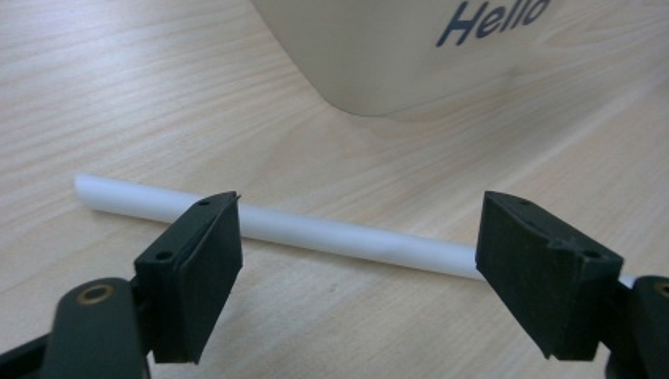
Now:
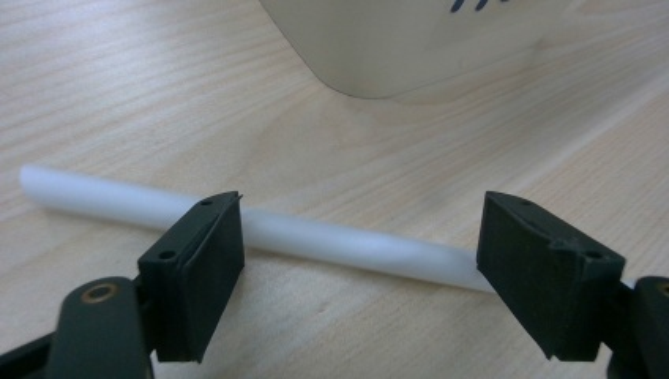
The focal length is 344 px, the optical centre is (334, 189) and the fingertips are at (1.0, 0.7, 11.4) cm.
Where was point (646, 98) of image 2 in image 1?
[602, 119]
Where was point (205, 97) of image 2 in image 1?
[227, 113]
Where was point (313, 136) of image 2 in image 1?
[321, 147]
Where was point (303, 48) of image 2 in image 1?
[310, 72]
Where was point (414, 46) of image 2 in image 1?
[406, 72]
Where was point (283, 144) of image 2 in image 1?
[295, 153]
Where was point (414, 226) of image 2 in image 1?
[408, 223]
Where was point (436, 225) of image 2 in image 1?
[426, 222]
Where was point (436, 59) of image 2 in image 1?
[425, 83]
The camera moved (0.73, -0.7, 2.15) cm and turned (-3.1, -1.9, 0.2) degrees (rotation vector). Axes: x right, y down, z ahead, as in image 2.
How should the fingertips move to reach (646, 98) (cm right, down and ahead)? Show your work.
Same point in image 1: (602, 119)
Lens distortion: small
Corrected for the turn = (602, 119) rotated by (3.1, 1.9, -0.2) degrees = (624, 96)
Shift in x = 624 - 646 = -22 px
Pixels from centre = 624 - 334 = 290 px
Depth = (focal length × move right - pixels from centre × move ahead) / shift = (344 × 0.73 - 290 × 2.15) / (-22) = (251.12 - 623.5) / (-22) = -372.38 / (-22) = 16.9 cm
Right of the camera ≈ 15.5 cm
Down from the camera ≈ -4.6 cm
Offset = (right, down, depth) - fingertips = (15.5, -4.6, 16.9) - (1.0, 0.7, 11.4) = (14.5, -5.3, 5.5) cm
Between the fingers? no
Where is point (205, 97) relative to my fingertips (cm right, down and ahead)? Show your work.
Same point in image 1: (227, 113)
Lens distortion: small
Corrected for the turn = (227, 113) rotated by (3.1, 1.9, -0.2) degrees = (238, 94)
Shift in x = 238 - 205 = 33 px
Pixels from centre = 238 - 334 = -96 px
Depth = (focal length × move right - pixels from centre × move ahead) / shift = (344 × 0.73 - (-96) × 2.15) / 33 = (251.12 - (-206.4)) / 33 = 457.52 / 33 = 13.9 cm
Right of the camera = (x - centre x) × depth / focal length = (205 - 334) × 13.9 / 344 = -5.2 cm
Down from the camera = (y - centre y) × depth / focal length = (97 - 189) × 13.9 / 344 = -3.7 cm
Offset = (right, down, depth) - fingertips = (-5.2, -3.7, 13.9) - (1.0, 0.7, 11.4) = (-6.2, -4.4, 2.5) cm
Between the fingers? no
